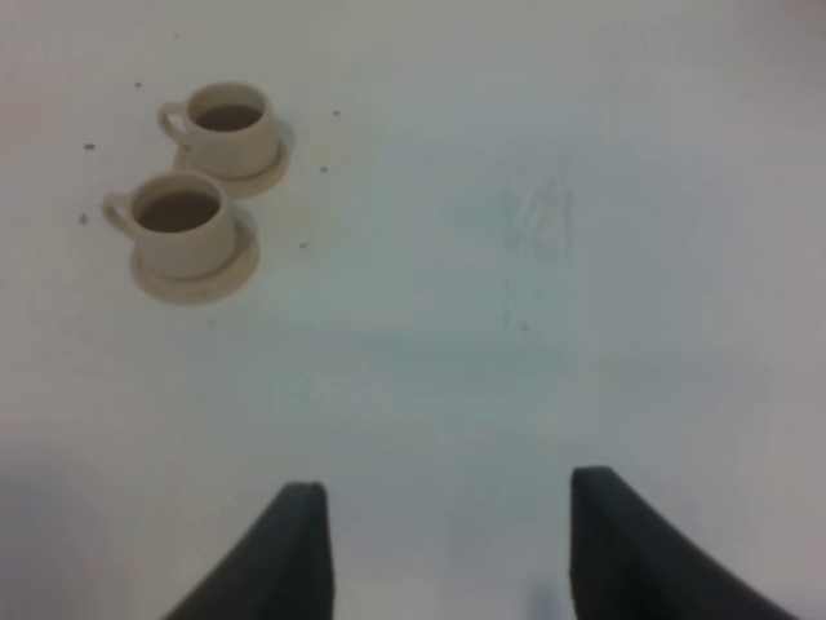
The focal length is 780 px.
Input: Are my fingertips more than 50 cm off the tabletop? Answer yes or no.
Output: No
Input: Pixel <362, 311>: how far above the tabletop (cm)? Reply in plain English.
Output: Its height is 0.0 cm.
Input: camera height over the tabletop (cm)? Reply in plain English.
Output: The camera is at 36.8 cm.
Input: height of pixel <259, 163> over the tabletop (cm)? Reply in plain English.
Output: It's 1.7 cm up.
